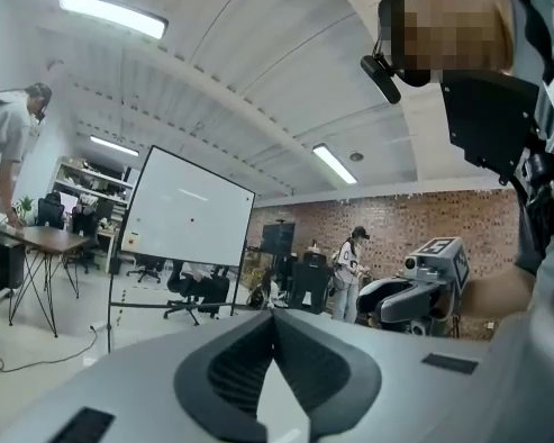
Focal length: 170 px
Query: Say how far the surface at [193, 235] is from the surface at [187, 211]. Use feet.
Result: 0.9
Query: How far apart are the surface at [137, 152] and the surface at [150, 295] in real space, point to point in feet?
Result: 12.5
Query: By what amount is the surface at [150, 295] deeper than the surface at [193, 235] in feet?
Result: 2.8
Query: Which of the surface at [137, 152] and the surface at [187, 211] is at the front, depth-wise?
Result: surface at [187, 211]
